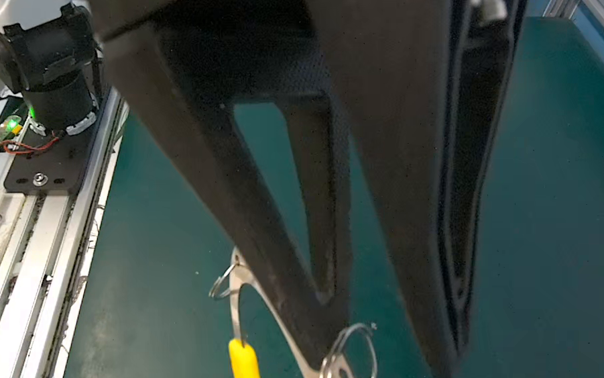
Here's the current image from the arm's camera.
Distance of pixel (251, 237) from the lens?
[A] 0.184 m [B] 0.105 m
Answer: B
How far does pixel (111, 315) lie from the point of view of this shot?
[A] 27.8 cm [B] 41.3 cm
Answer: B
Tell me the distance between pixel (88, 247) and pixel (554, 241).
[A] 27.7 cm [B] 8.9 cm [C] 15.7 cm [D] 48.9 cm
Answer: D
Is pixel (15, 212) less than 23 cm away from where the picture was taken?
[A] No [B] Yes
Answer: A
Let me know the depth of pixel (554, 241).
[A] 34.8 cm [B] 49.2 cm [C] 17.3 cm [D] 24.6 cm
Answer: B
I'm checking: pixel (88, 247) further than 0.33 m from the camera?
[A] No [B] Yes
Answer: B
